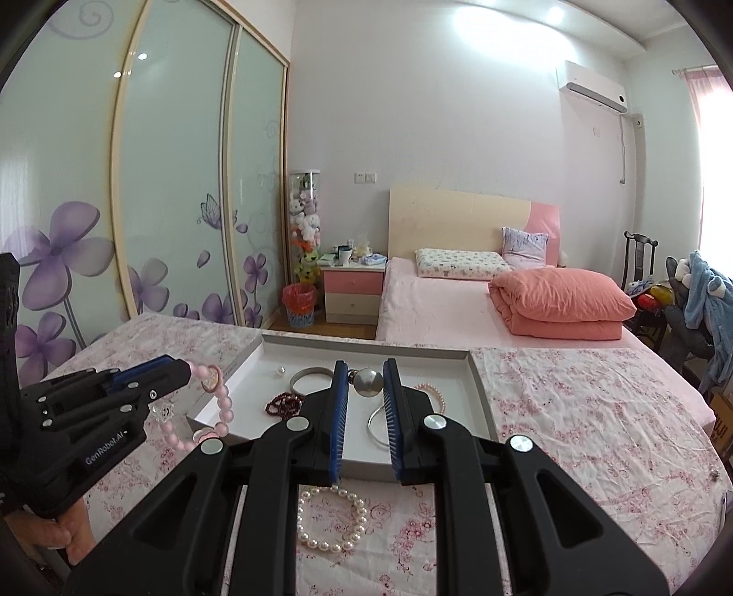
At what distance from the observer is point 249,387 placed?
1.140 ft

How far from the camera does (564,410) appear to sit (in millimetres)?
290

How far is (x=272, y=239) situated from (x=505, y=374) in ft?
6.671

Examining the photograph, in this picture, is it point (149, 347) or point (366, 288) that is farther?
point (366, 288)

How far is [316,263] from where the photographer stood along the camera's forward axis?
211.2cm

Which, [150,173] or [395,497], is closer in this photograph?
[395,497]

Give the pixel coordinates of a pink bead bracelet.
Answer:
(216, 408)

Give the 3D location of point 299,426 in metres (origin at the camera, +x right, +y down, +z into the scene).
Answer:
(-0.020, 0.038, 0.076)

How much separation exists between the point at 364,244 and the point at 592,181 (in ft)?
7.280

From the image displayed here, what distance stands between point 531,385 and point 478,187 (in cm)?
205.5

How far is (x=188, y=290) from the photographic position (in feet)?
3.947

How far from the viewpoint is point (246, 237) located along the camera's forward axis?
1.696m

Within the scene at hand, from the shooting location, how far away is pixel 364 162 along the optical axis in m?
2.061

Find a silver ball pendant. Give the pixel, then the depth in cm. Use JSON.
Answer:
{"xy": [369, 382], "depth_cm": 11.7}

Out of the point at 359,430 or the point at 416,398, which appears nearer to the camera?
the point at 416,398

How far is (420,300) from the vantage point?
1.472 metres

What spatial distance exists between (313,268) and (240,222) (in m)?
0.708

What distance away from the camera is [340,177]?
2123mm

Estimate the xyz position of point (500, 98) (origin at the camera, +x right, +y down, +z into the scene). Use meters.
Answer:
(1.104, -1.642, 1.711)
